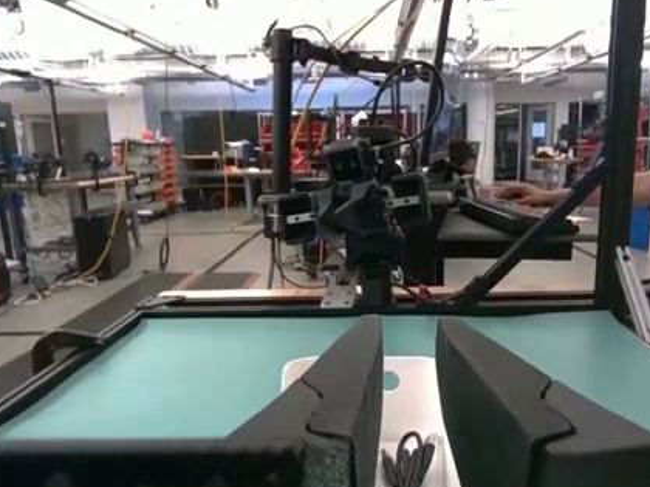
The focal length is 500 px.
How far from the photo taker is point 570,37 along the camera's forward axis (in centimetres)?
406.2

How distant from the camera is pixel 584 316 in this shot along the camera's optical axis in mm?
654

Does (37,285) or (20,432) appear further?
(37,285)

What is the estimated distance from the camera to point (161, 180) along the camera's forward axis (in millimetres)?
4533

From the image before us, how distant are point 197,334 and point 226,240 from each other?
318.7 centimetres

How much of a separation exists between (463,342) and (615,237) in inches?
27.79

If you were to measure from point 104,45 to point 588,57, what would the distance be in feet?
13.627

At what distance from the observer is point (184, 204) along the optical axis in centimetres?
465.8

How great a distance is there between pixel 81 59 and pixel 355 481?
203.38 inches

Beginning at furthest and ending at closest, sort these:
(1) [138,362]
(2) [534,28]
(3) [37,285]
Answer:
(2) [534,28], (3) [37,285], (1) [138,362]

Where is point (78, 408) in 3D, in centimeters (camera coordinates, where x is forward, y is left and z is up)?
(47.4, 22.5, -15.2)

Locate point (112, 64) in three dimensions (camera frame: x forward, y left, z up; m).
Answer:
(4.527, 1.844, 1.567)

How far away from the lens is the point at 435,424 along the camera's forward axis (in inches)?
16.19

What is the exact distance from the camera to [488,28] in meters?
4.084

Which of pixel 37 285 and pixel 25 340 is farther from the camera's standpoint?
pixel 37 285

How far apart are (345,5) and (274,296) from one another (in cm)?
407.5

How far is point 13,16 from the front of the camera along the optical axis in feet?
14.228

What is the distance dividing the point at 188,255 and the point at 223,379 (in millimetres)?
3078

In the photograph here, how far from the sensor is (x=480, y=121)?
425.0cm

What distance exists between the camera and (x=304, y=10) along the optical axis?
14.001 ft

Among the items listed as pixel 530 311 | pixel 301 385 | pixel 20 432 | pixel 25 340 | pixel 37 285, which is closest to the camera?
pixel 301 385

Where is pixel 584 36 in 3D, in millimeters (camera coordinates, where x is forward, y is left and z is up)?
(4067, -2197, 1758)

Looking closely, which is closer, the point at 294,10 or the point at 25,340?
the point at 25,340
